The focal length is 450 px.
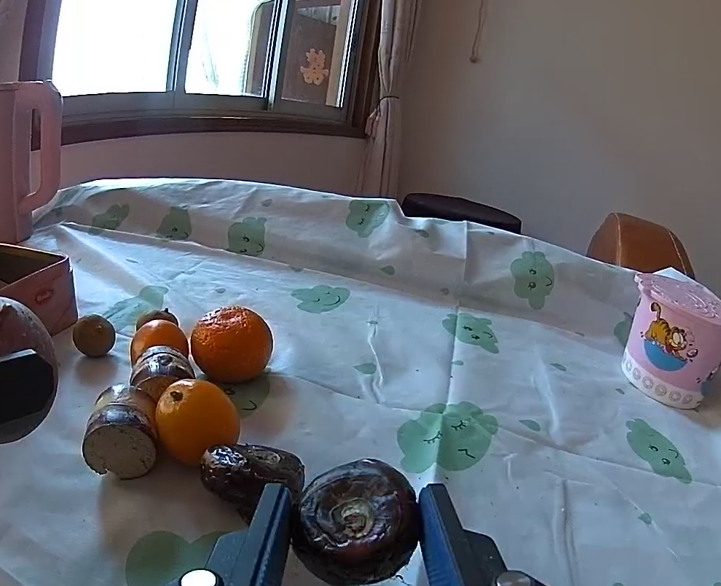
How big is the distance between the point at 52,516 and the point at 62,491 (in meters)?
0.01

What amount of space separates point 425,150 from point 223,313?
2.47 m

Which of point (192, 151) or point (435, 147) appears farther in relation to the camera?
point (435, 147)

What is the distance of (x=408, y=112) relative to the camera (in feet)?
8.20

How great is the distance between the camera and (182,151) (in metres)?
1.44

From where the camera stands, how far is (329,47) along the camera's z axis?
6.903ft

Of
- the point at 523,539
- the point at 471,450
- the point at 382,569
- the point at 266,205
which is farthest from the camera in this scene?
the point at 266,205

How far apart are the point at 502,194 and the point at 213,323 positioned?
2370mm

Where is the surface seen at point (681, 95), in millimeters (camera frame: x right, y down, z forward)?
(1634, -1128, 1724)

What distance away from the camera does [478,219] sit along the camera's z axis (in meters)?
1.94

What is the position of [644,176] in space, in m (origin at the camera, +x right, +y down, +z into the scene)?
(1.464, -0.684, 1.949)

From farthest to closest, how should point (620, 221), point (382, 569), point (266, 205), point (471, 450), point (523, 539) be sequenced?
point (620, 221) → point (266, 205) → point (471, 450) → point (523, 539) → point (382, 569)

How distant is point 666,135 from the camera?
1.83 meters

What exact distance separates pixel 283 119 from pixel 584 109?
4.998ft

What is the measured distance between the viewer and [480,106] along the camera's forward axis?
230.5cm

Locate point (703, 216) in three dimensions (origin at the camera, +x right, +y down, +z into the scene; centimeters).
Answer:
(176.9, -50.0, 181.7)

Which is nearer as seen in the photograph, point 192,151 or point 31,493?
point 31,493

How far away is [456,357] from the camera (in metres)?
0.30

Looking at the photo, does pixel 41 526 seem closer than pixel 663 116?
Yes

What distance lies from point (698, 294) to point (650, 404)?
11.4 cm

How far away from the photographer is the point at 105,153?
1185mm

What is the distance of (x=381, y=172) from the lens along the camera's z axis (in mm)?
2364

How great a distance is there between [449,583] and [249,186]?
1.559ft
